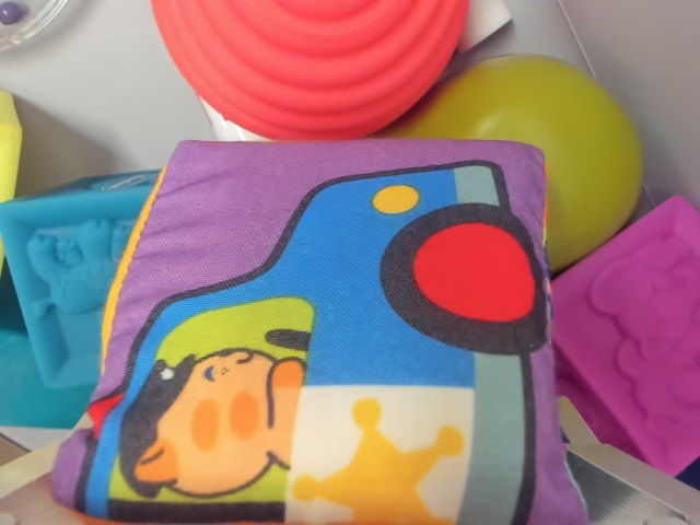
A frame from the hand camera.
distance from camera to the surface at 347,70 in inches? About 4.9 inches from the camera.
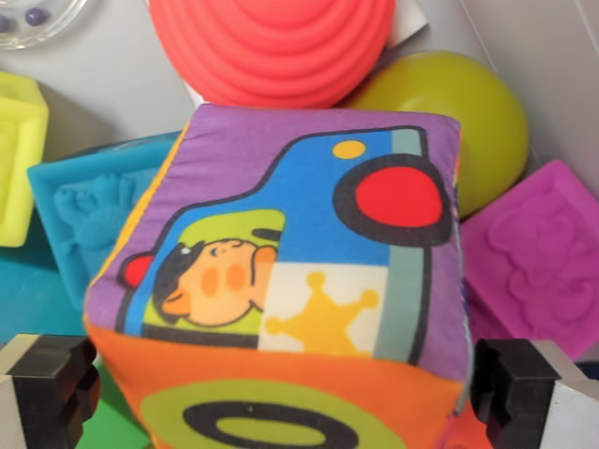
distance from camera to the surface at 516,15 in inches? About 6.1 inches from the camera.
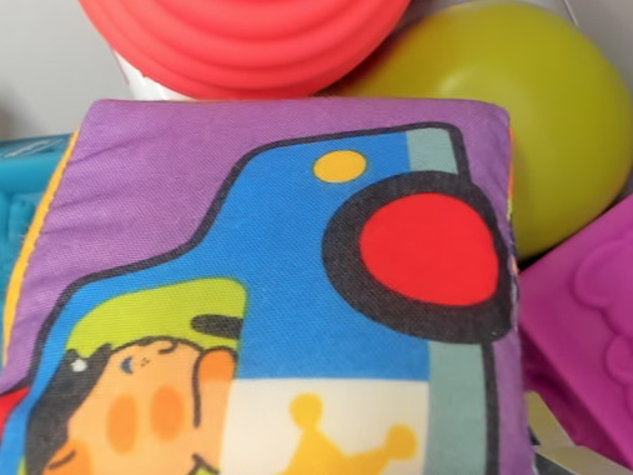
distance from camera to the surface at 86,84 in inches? About 7.4 inches from the camera.
